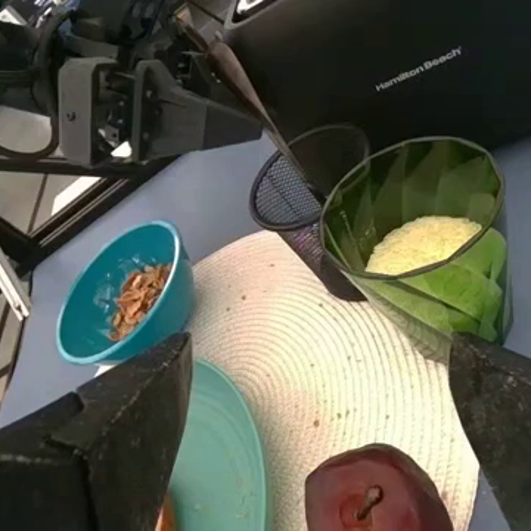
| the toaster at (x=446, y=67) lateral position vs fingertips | 0.10 meters right |
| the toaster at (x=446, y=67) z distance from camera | 0.30 meters |
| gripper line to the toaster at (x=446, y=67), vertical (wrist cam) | 0.07 meters up |
